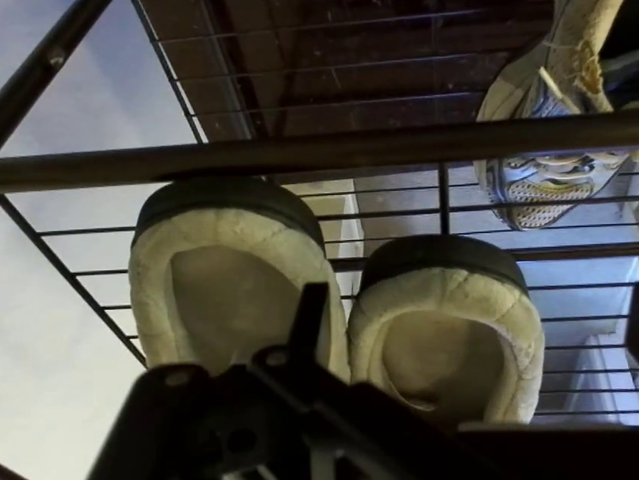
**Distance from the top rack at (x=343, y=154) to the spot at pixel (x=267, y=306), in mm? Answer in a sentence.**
The Euclidean distance from the spot at pixel (x=267, y=306) to the top rack at (x=343, y=154) measures 77 mm.

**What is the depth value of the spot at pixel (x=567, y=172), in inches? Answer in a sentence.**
The spot at pixel (x=567, y=172) appears at a camera distance of 14.0 in.

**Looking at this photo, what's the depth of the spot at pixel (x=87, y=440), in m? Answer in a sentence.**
From the viewpoint of this photo, the spot at pixel (x=87, y=440) is 0.821 m away.

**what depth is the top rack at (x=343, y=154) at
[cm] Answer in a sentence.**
The depth of the top rack at (x=343, y=154) is 20.3 cm.

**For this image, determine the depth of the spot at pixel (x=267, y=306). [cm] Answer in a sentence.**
In this image, the depth of the spot at pixel (x=267, y=306) is roughly 24.1 cm.

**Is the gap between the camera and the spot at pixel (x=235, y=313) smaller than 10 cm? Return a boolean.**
false

